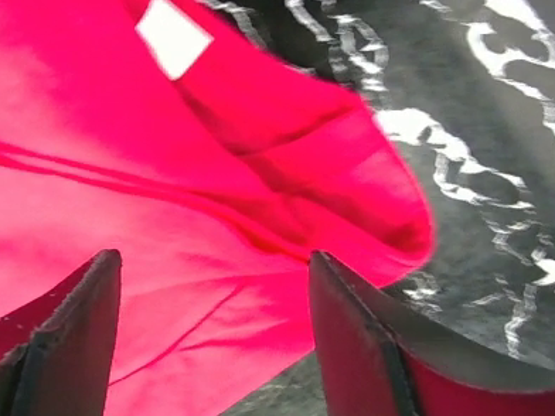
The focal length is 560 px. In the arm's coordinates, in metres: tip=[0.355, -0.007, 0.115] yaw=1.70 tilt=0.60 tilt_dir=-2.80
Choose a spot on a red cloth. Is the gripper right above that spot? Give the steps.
Red cloth: pixel (2, 136)
Where the gripper would land: (245, 180)
Error right in the picture ~ -0.104 m
Error up in the picture ~ 0.017 m
Picture right, in the arm's axes = (cos(yaw), sin(yaw)) = (cos(1.70), sin(1.70)) = (-0.129, 0.992)
Picture up, in the arm's axes = (-sin(yaw), cos(yaw)) = (-0.992, -0.129)
Move = error right * picture right + error up * picture up = -0.104 * (-0.129, 0.992) + 0.017 * (-0.992, -0.129) = (-0.003, -0.105) m
New position = tip + move = (0.355, -0.007) + (-0.003, -0.105) = (0.352, -0.112) m
Length of the move = sqrt((-0.003)**2 + (-0.105)**2) = 0.105 m
Lined up (within 0.02 m)? 0.105 >= 0.02, so no
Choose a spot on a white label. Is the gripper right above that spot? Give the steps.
White label: pixel (177, 41)
Where the gripper would land: (245, 180)
Error right in the picture ~ -0.027 m
Error up in the picture ~ 0.056 m
Picture right, in the arm's axes = (cos(yaw), sin(yaw)) = (cos(1.70), sin(1.70)) = (-0.129, 0.992)
Picture up, in the arm's axes = (-sin(yaw), cos(yaw)) = (-0.992, -0.129)
Move = error right * picture right + error up * picture up = -0.027 * (-0.129, 0.992) + 0.056 * (-0.992, -0.129) = (-0.052, -0.034) m
New position = tip + move = (0.355, -0.007) + (-0.052, -0.034) = (0.303, -0.041) m
Length of the move = sqrt((-0.052)**2 + (-0.034)**2) = 0.062 m
Lined up (within 0.02 m)? 0.062 >= 0.02, so no
